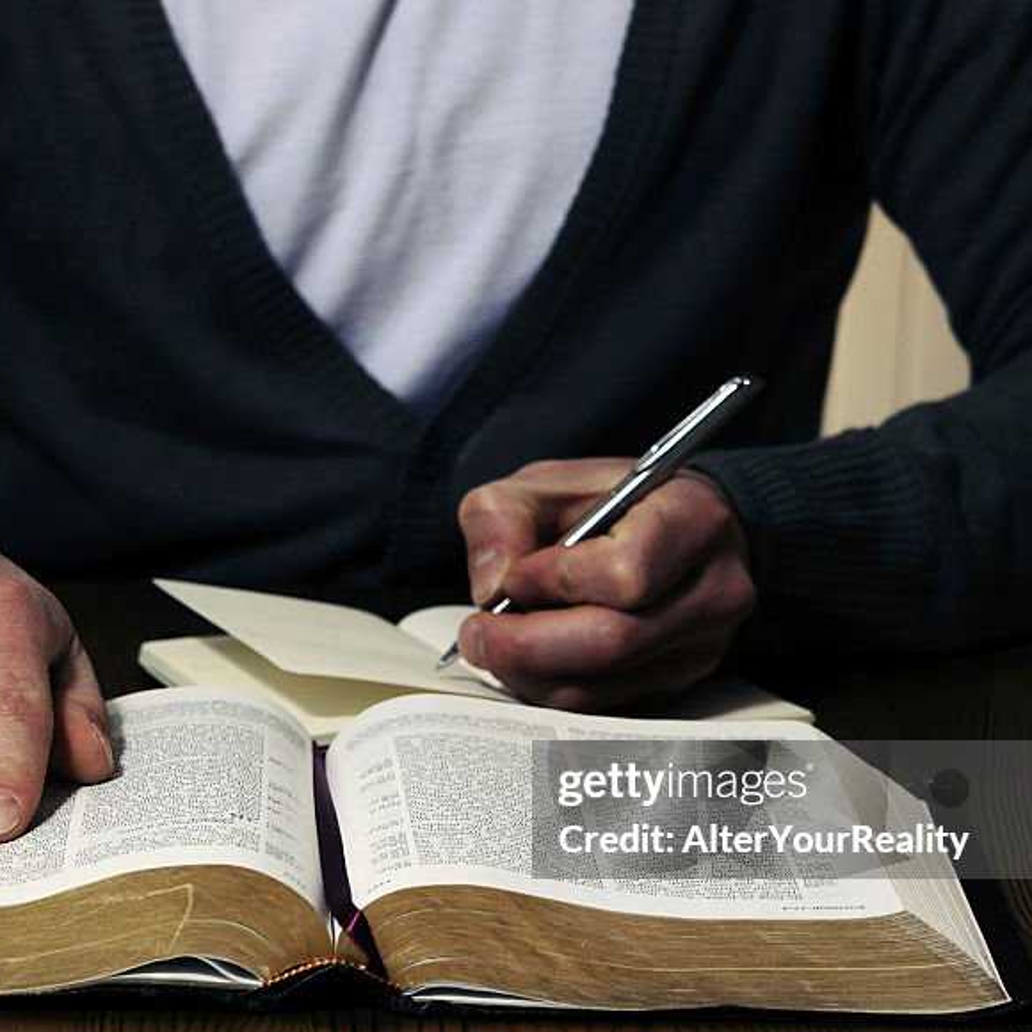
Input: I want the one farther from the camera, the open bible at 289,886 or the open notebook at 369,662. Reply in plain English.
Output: Depth comparison of the open bible at 289,886 and the open notebook at 369,662: the farther is the open notebook.
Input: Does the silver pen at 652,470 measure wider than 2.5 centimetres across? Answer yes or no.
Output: No
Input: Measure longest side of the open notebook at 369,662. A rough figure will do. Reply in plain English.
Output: Measured along its longest side, the open notebook at 369,662 is about 8 inches.
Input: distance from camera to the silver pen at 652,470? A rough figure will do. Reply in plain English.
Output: In this image, the depth of the silver pen at 652,470 is roughly 36 inches.
